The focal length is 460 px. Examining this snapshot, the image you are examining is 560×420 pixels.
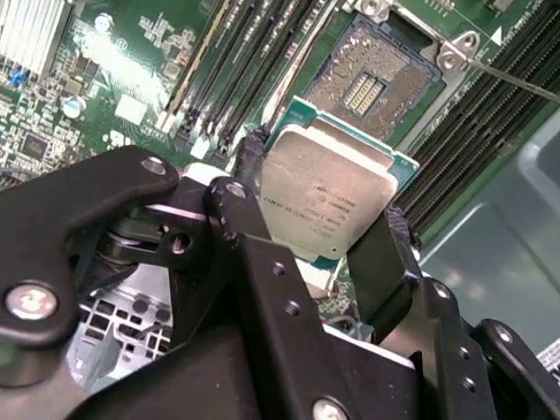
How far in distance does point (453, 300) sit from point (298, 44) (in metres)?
0.144

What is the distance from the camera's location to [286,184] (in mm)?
143

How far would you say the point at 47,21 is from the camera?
20.1cm

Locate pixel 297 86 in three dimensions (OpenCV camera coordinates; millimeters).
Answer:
(8, -60, 224)

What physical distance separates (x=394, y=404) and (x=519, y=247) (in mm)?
167

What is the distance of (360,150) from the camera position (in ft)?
0.467

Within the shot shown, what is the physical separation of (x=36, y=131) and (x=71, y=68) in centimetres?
4.2

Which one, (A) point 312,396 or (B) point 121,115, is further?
(B) point 121,115

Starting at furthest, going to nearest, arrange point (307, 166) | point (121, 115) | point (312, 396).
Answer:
point (121, 115) > point (307, 166) > point (312, 396)

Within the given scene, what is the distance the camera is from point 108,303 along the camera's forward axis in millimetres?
308

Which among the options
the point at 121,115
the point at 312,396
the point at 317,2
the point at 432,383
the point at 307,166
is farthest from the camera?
the point at 121,115

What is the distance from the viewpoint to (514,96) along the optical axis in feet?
0.743

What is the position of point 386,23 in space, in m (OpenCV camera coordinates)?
(0.049, -0.085, 0.209)

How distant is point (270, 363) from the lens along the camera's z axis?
67 millimetres

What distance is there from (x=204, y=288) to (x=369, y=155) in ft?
0.236

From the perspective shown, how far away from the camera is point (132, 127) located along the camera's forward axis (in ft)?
0.774

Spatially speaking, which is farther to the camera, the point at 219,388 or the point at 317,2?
the point at 317,2

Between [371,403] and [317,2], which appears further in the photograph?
[317,2]

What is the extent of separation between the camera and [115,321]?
0.981 ft

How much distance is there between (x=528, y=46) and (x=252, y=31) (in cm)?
13.1

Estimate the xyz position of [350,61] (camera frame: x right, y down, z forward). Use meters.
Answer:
(0.033, -0.071, 0.217)

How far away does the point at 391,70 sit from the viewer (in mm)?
219

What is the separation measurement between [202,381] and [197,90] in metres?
0.180
